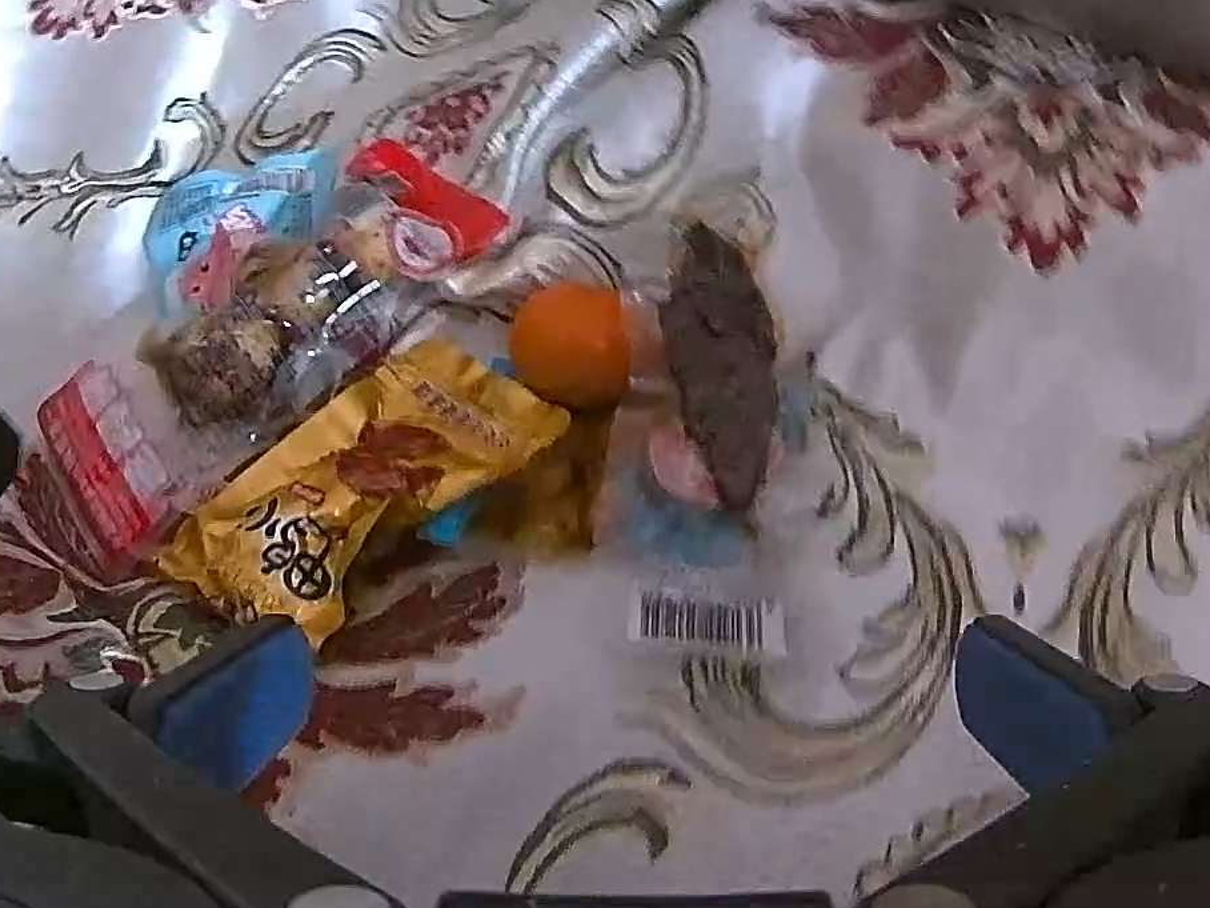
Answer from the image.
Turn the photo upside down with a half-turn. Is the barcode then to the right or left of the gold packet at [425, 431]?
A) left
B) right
A) left
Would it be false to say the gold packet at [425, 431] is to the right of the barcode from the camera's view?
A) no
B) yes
B) yes
